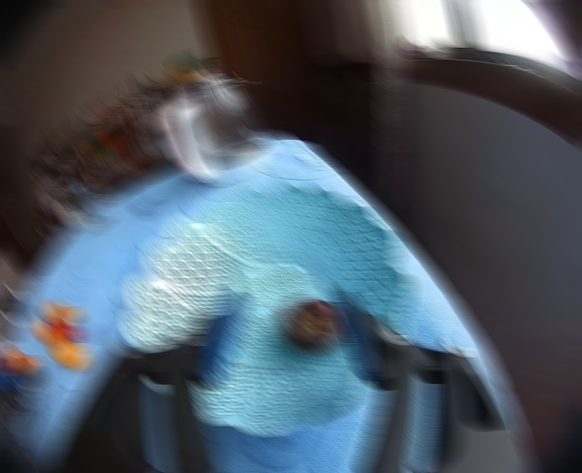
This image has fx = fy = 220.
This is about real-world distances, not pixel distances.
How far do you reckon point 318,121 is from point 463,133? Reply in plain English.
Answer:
Estimated: 135.8 cm.
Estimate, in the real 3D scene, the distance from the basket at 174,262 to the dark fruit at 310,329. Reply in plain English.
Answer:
Somewhere around 14.5 cm.
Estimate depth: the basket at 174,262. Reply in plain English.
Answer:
It's 19.9 cm away.
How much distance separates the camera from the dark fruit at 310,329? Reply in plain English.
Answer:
Maybe 13.7 cm.
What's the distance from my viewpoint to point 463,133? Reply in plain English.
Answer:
Point 463,133 sits about 47.4 cm away.
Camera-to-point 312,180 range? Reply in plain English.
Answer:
Roughly 32.1 cm.
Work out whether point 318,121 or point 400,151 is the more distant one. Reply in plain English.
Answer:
Point 318,121 is more distant.
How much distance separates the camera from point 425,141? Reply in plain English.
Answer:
The depth is 69.2 cm.
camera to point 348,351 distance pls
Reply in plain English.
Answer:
About 13.1 cm.
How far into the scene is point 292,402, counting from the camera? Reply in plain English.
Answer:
Somewhere near 10.4 cm.
